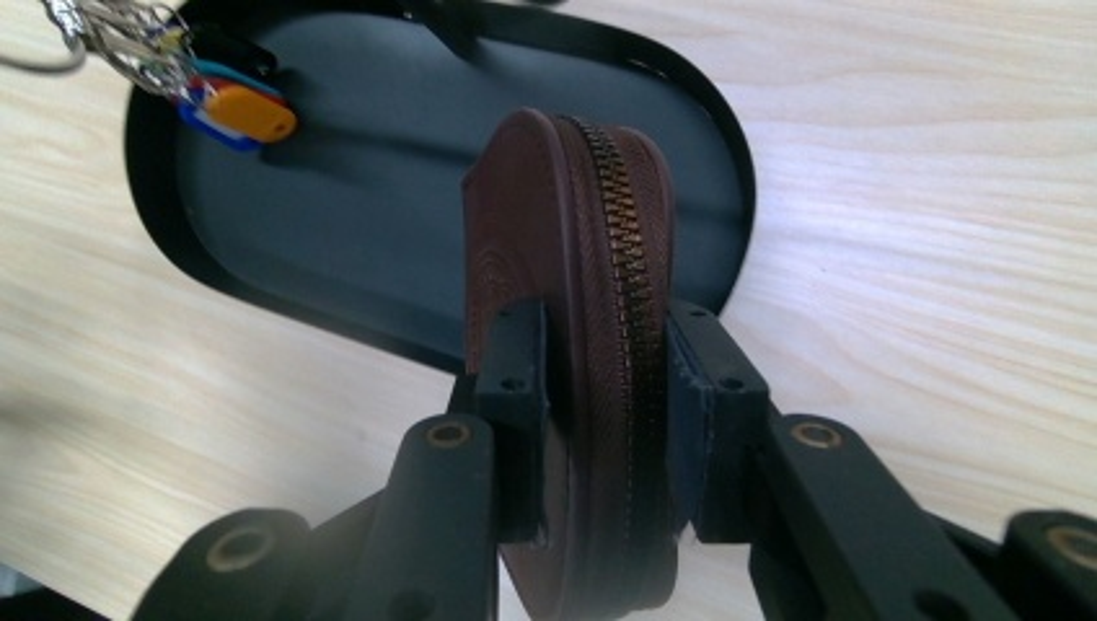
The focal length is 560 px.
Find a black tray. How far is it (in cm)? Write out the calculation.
Pixel: (309, 226)
Opposite edges: (432, 362), (444, 47)
Span in the image = √((444 − 432)² + (362 − 47)²) = 315 px
Real span ≈ 14.8 cm
Distance from the camera = focal length × real span ÷ span in the image = 560 × 14.8 ÷ 315 = 26.3 cm
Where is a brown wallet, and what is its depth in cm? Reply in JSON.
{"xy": [570, 200], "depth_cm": 9.8}
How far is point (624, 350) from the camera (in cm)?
9.3
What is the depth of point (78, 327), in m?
0.31
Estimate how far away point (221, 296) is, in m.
0.29
